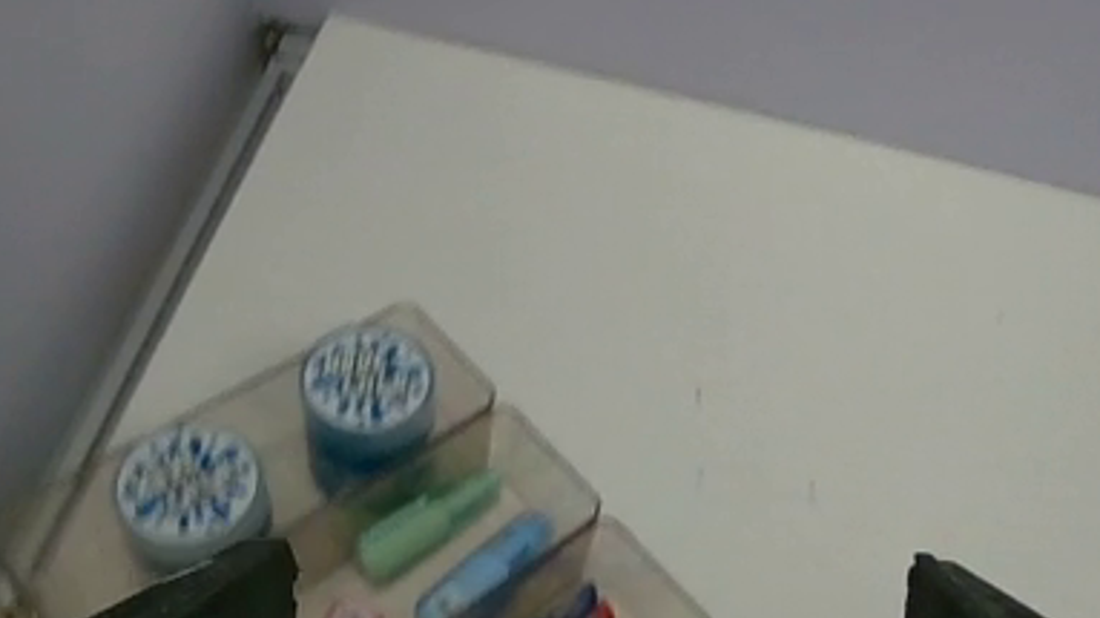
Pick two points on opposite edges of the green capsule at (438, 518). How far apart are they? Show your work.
Physical size ≈ 8.2 cm
Edges: (361, 563), (498, 484)
Size in the image = √((498 − 361)² + (563 − 484)²) = 158 px
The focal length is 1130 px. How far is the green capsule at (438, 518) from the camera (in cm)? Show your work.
Depth = focal length × physical size / size in the image = 1130 × 8.2 / 158 = 58.6 cm
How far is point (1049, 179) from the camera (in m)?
0.83
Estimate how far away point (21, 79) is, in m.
0.51
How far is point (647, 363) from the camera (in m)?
0.66
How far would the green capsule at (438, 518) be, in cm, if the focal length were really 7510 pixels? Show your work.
Depth = focal length × physical size / size in the image = 7510 × 8.2 / 158 = 389.8 cm
